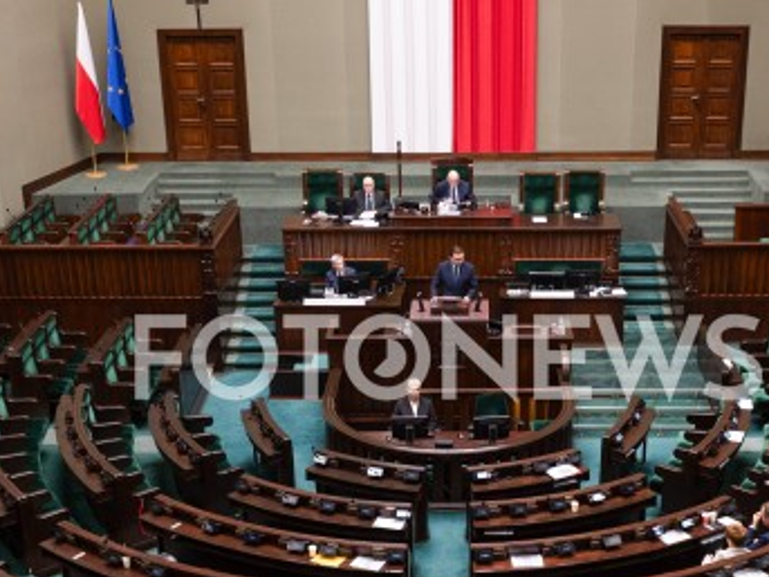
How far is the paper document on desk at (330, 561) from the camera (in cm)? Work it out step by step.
Opposite edges: (310, 558), (345, 561)
Actual size: about 24.5 cm
Size in the image = sqrt((345 - 310)^2 + (561 - 558)^2) = 35 px
Focal length: about 1070 px
Depth = focal length * actual size / size in the image = 1070 * 24.5 / 35 = 749.0 cm
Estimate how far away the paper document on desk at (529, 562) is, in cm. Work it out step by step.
Opposite edges: (510, 562), (543, 561)
Actual size: about 23.2 cm
Size in the image = sqrt((543 - 510)^2 + (562 - 561)^2) = 33 px
Depth = focal length * actual size / size in the image = 1070 * 23.2 / 33 = 752.2 cm
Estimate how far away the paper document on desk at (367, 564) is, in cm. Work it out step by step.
Opposite edges: (351, 561), (384, 566)
Actual size: about 23.2 cm
Size in the image = sqrt((384 - 351)^2 + (566 - 561)^2) = 33 px
Depth = focal length * actual size / size in the image = 1070 * 23.2 / 33 = 752.2 cm
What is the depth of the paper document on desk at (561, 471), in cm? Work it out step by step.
Opposite edges: (546, 474), (578, 467)
Actual size: about 27.0 cm
Size in the image = sqrt((578 - 546)^2 + (474 - 467)^2) = 33 px
Depth = focal length * actual size / size in the image = 1070 * 27.0 / 33 = 875.5 cm
